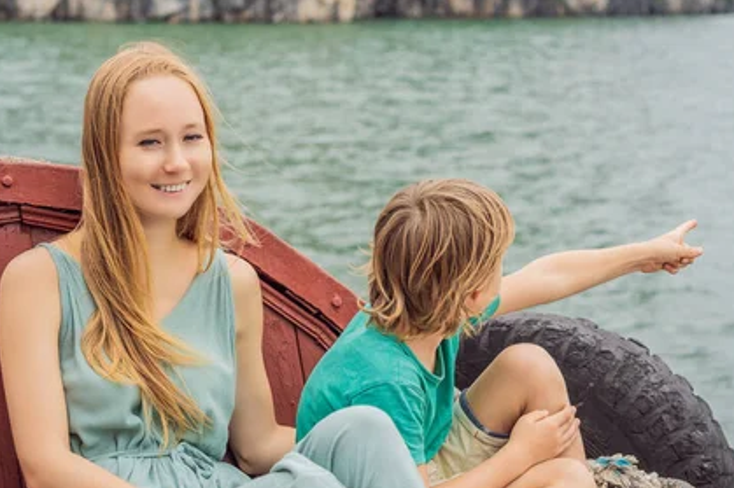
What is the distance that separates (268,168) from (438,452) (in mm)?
14131

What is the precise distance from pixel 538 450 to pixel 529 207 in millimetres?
12043

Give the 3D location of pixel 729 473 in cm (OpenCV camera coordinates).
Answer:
(87, 55, 315)

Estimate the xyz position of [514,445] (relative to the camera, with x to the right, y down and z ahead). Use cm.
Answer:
(26, 35, 227)

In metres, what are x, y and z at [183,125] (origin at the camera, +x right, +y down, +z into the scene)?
(-0.30, -0.19, 2.13)

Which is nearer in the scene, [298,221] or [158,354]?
[158,354]

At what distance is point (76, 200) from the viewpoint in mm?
2411

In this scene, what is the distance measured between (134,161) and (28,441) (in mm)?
470

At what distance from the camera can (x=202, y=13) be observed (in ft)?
165

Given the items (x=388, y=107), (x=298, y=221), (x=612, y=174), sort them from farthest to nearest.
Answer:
(x=388, y=107), (x=612, y=174), (x=298, y=221)

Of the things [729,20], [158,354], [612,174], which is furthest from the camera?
[729,20]

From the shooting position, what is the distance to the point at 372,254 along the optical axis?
227cm

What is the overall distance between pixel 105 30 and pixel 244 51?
1027 cm

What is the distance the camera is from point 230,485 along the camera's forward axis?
218 centimetres

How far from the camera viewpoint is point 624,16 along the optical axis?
215 feet

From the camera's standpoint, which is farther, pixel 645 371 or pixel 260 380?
pixel 645 371

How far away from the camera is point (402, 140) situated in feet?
64.7

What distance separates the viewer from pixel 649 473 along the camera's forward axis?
300 cm

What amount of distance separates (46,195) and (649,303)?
7.97 meters

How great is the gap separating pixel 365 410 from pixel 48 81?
82.5 feet

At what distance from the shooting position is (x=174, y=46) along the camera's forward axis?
2.71m

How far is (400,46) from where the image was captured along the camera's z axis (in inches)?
1543

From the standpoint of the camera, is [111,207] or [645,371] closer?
[111,207]
